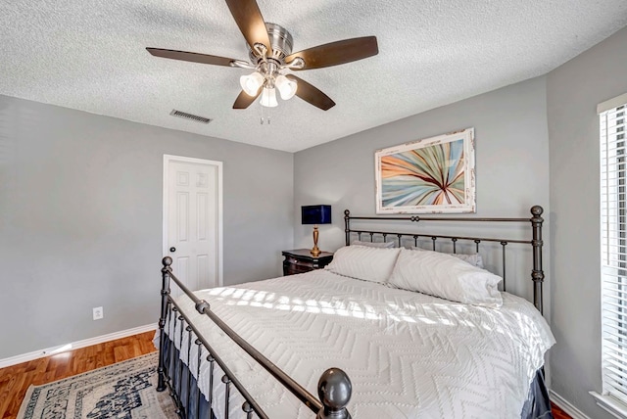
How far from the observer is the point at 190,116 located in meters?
2.87

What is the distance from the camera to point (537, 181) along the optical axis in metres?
2.02

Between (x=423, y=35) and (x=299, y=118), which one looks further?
(x=299, y=118)

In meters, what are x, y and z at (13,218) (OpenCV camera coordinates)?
(-2.76, 0.09, 2.39)

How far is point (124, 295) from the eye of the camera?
9.61 ft

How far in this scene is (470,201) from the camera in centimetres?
237

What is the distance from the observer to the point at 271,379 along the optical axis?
3.25ft

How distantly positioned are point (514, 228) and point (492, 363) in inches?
53.8

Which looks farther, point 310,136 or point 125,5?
point 310,136

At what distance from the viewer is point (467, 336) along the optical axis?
133 centimetres

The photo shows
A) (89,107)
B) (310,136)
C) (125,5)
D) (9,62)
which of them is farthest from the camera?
(310,136)

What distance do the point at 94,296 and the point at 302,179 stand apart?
3017 millimetres

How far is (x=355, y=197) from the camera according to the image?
349cm

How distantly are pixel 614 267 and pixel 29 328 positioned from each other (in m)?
4.62

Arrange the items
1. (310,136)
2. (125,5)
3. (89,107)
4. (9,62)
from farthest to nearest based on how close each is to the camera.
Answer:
1. (310,136)
2. (89,107)
3. (9,62)
4. (125,5)

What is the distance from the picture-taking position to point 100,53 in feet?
5.74

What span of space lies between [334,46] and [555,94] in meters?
1.76

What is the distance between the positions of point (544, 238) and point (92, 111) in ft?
14.1

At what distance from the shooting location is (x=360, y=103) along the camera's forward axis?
2525 mm

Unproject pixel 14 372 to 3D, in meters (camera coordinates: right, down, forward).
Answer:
(-2.59, 1.41, 2.26)

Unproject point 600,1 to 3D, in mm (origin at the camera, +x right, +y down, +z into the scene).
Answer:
(1464, -1064, 1331)

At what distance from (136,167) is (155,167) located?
0.62 ft
